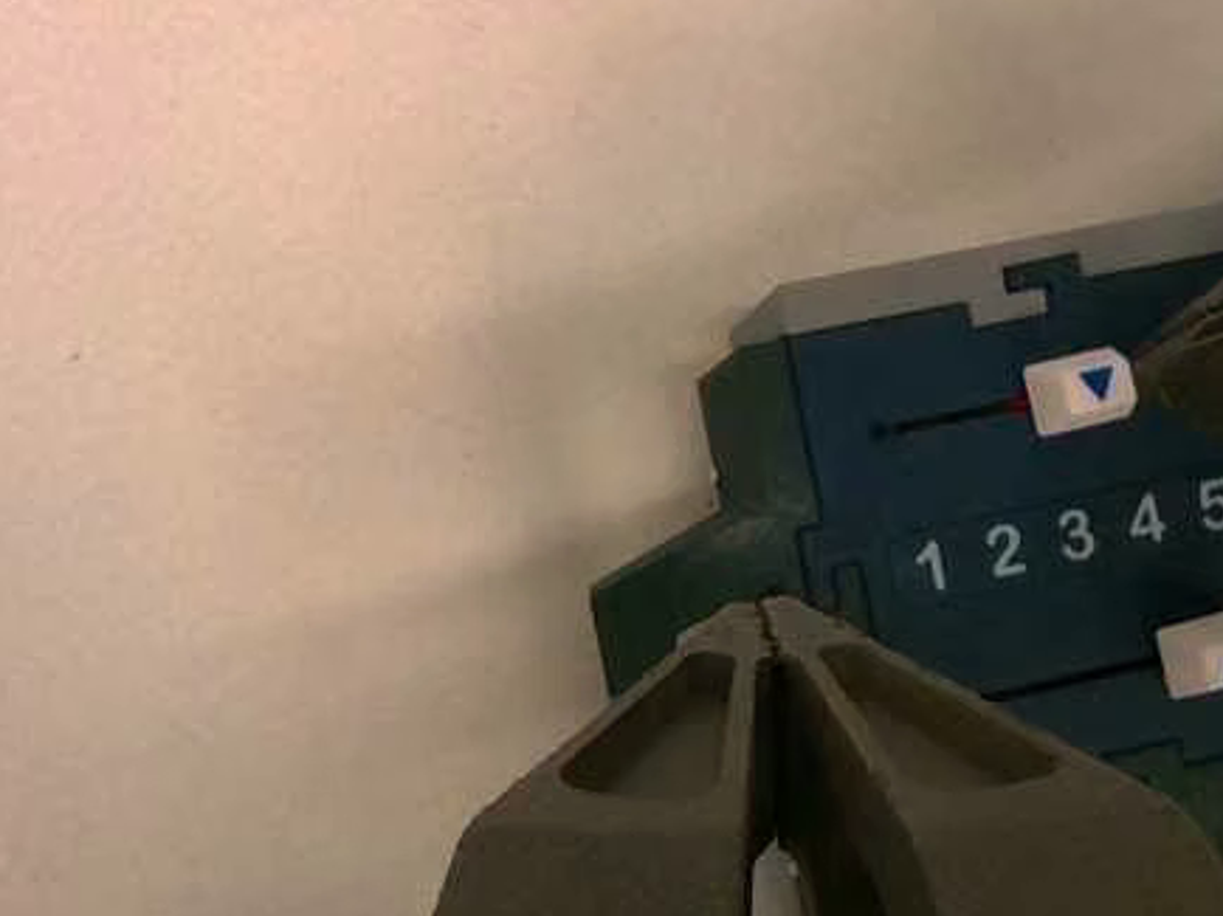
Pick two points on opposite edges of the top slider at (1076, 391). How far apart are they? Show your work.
Physical span ≈ 2.0 cm
Endpoints: (1026, 404), (1133, 377)
Span in pixels = sqrt((1133 - 1026)^2 + (404 - 377)^2) = 110 px
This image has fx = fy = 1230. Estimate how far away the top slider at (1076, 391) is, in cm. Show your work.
Depth = focal length * physical span / span in pixels = 1230 * 2.0 / 110 = 22.4 cm
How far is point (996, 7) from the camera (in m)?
0.337
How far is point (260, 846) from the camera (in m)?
0.309
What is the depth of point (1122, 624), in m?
0.243
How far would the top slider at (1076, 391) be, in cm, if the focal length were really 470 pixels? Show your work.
Depth = focal length * physical span / span in pixels = 470 * 2.0 / 110 = 8.5 cm
